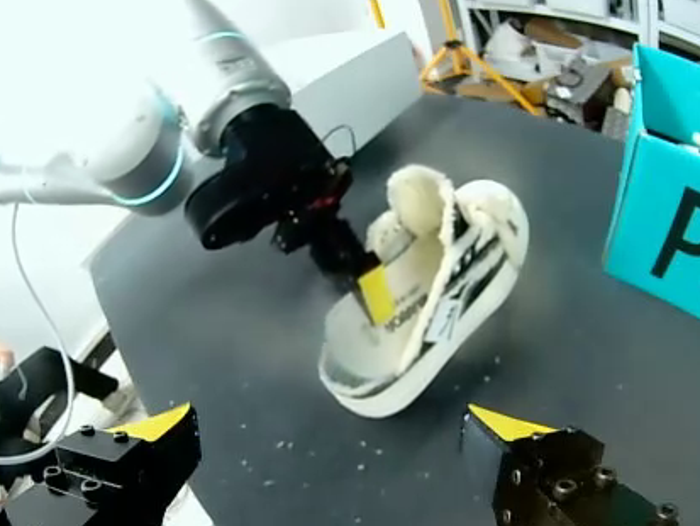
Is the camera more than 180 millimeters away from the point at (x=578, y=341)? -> yep
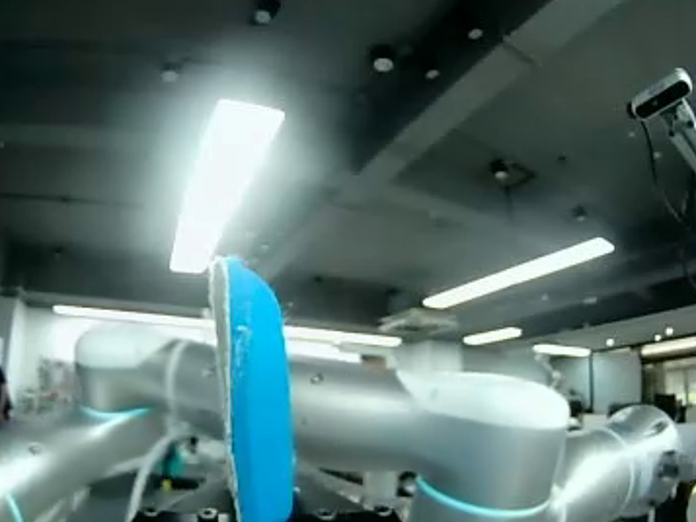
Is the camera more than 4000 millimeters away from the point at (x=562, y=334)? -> yep
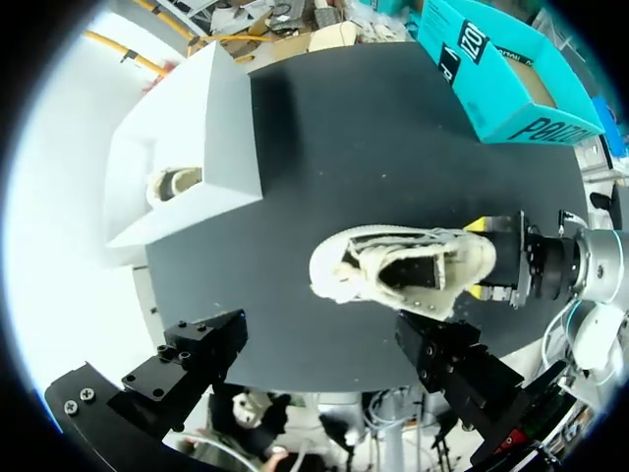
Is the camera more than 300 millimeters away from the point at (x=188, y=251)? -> yep
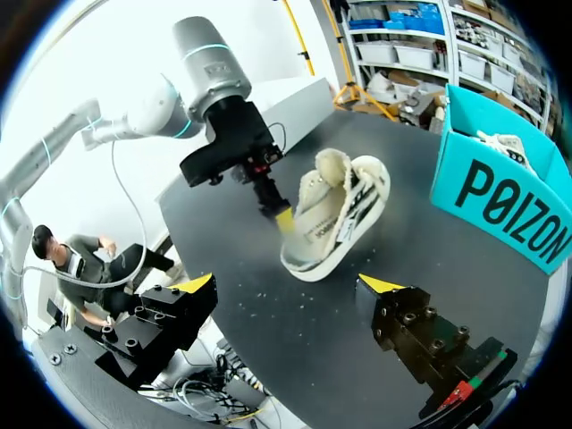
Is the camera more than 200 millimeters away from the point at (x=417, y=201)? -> yep
